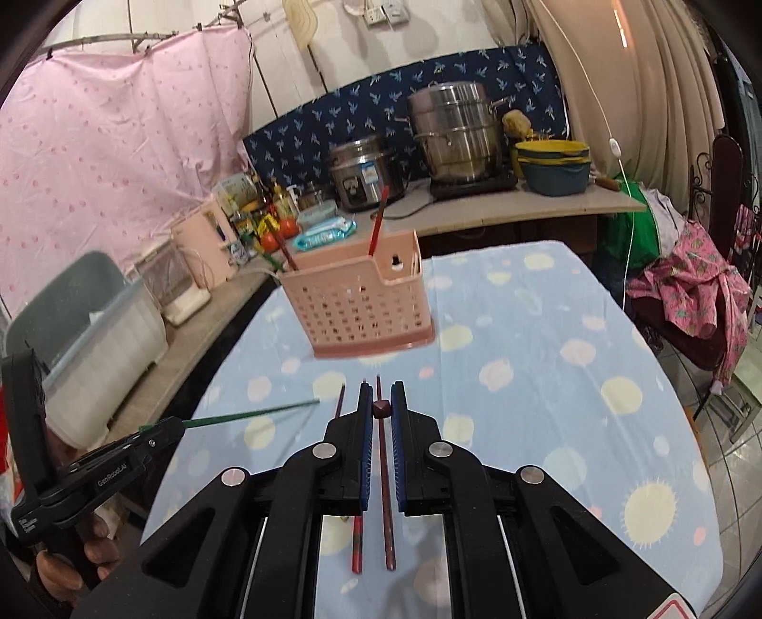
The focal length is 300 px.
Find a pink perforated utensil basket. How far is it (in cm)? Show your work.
Location: (355, 304)
Edge pixels: (294, 310), (424, 286)
Size in the image = √((424 - 294)² + (310 - 286)²) = 132 px
Real size ≈ 18.0 cm
Distance from the camera = focal length · real size / size in the image = 300 · 18.0 / 132 = 40.9 cm
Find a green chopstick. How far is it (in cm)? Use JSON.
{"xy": [308, 403], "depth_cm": 37.3}
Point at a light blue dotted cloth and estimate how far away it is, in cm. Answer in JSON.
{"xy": [536, 370], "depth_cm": 30.8}
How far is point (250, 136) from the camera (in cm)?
112.2
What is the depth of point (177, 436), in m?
0.180
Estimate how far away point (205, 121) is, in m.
0.865
